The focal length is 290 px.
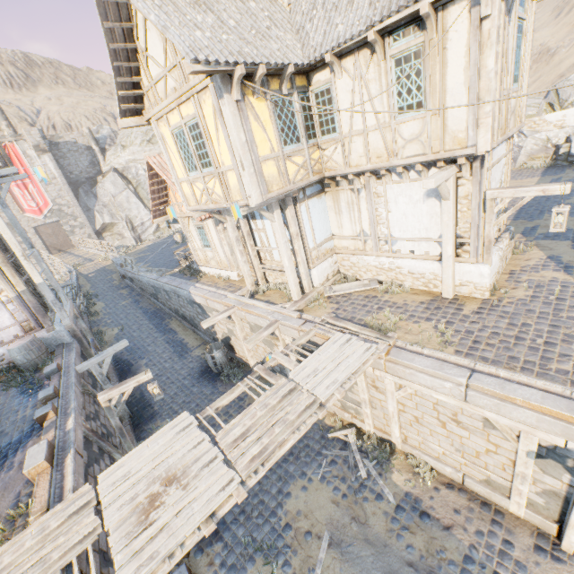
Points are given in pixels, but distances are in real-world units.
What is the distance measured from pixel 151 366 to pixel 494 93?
646 inches

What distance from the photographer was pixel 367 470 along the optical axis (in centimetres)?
803

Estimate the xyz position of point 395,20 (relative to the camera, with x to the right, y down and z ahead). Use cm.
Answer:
(230, -564, 606)

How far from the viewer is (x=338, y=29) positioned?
7.06m

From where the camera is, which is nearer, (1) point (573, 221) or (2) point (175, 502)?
(2) point (175, 502)

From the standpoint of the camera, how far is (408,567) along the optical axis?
20.0 ft

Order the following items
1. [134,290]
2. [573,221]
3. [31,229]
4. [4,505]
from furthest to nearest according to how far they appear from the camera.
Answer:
[31,229] > [134,290] > [573,221] > [4,505]

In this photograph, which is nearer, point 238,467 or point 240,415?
point 238,467

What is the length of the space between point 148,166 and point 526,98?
13743 mm

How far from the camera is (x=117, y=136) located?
44.9 m

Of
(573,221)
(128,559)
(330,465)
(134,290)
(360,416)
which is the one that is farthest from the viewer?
(134,290)

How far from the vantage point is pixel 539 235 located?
35.3 ft

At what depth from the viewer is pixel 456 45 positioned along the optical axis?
232 inches

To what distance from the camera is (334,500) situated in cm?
757

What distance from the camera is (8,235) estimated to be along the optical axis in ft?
34.8

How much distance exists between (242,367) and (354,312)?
6.44 m

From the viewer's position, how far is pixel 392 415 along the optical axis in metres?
7.77

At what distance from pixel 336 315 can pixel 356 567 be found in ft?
19.8

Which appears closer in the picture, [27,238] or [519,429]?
[519,429]

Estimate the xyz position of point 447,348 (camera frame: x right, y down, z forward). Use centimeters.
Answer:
(387, 148, 689)

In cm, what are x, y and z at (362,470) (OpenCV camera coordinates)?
(208, 503, 787)

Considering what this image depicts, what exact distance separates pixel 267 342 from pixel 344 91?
8448 mm

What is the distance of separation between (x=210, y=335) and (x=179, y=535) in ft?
36.7
